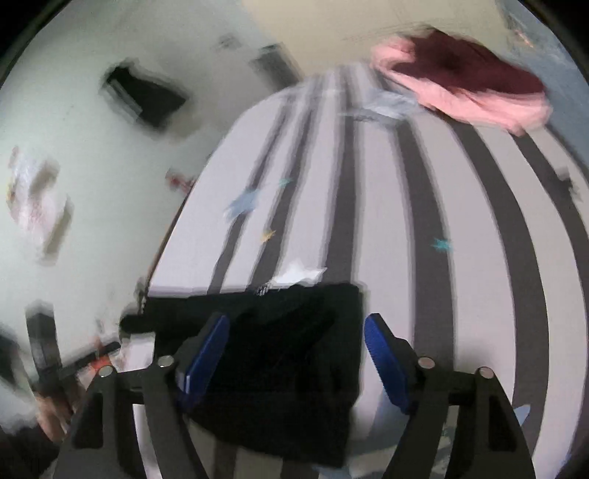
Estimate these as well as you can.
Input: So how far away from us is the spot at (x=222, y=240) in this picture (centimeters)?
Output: 41.7 cm
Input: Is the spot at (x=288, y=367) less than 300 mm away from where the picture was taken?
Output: yes
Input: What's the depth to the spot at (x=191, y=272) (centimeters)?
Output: 42.1 cm
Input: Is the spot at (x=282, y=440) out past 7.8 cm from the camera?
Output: yes
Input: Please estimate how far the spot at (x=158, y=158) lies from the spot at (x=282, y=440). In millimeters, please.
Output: 2320 mm
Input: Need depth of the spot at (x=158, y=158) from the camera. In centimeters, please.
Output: 176.2 cm
